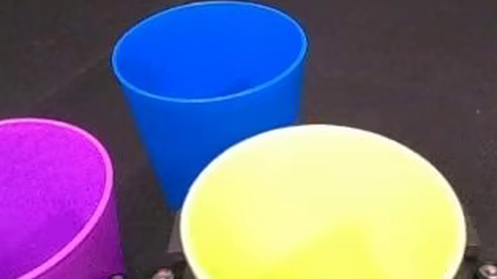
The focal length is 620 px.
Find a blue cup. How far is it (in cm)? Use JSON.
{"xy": [209, 70], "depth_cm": 24.3}
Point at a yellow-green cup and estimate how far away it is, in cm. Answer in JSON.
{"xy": [322, 232], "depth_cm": 18.4}
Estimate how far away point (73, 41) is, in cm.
37.4
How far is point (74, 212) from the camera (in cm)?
19.1
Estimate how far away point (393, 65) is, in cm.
33.8
